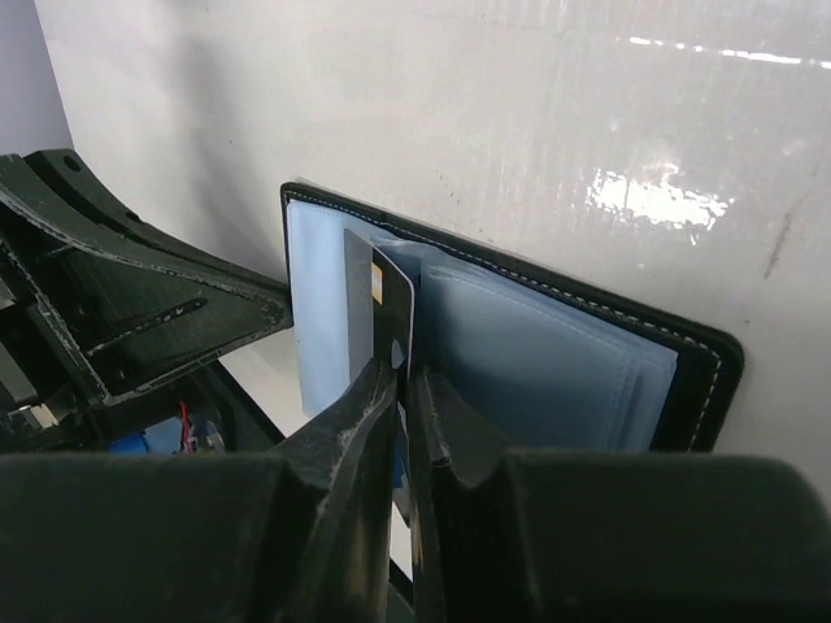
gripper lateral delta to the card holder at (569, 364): right: 0.038 metres
